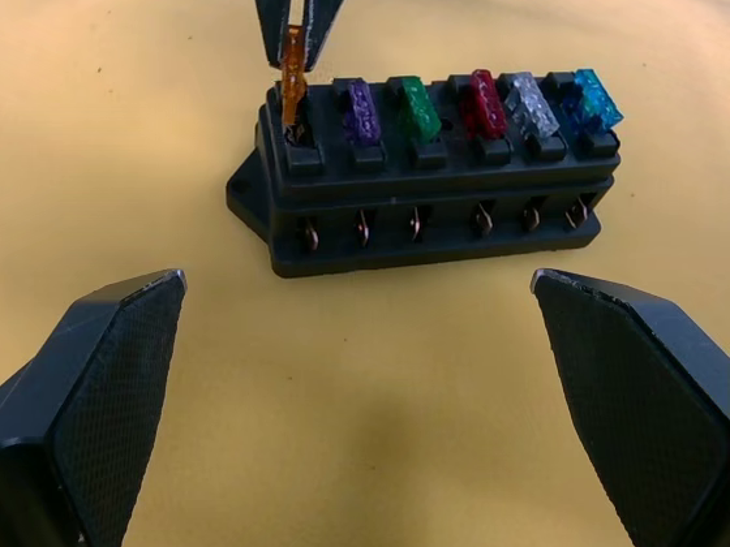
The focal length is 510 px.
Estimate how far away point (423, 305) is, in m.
0.140
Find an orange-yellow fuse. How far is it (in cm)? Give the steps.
Location: (295, 74)
Edges: (293, 25), (293, 126)
Size in the image = 126 - 25 = 101 px
Actual size ≈ 2.4 cm
Distance from the camera = focal length · actual size / size in the image = 510 · 2.4 / 101 = 12.1 cm
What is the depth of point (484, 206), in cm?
13.5
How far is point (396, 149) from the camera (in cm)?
12.8
